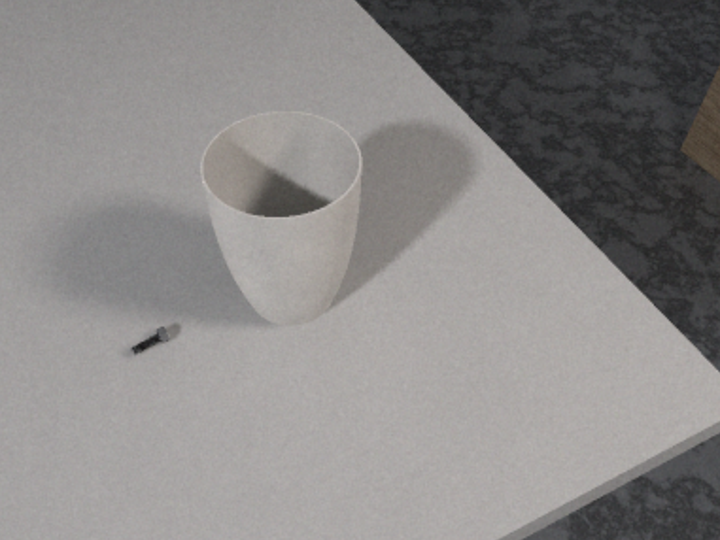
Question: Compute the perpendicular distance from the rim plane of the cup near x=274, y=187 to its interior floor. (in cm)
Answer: 10.8 cm

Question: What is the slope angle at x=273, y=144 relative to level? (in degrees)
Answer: 88 deg

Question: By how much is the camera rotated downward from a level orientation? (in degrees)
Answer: 50 deg

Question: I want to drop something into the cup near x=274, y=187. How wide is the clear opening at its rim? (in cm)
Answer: 8.4 cm

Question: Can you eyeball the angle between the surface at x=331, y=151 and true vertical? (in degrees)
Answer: 2 deg

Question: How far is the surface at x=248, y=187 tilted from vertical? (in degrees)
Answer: 6 deg

